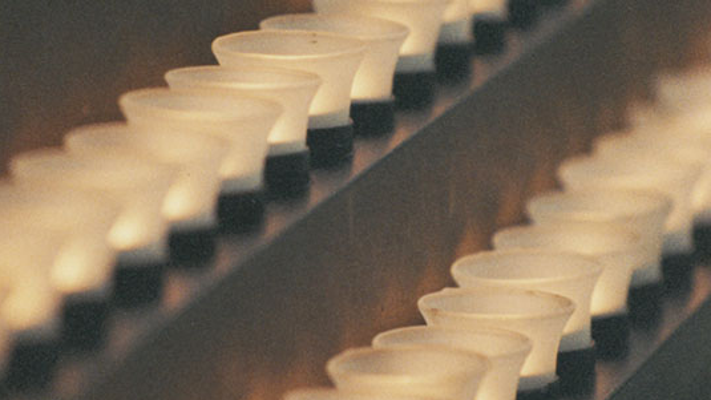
The direct distance between pixel (237,352) and the frosted glass candle holder at (52,245) works out to 29.0 cm.
The estimated depth of the black candle base at (85,320) from the camera is 99.8 cm.
The z-distance from the camera to pixel (33,11) is 110.2 cm.
The z-distance from the camera to pixel (174,367) is 118.3 cm.
The black candle base at (85,320) lies at a distance from pixel (174,367) of about 18.9 cm.
Taking the frosted glass candle holder at (52,245) as the reference, pixel (79,51) is farther away by 17.9 cm.
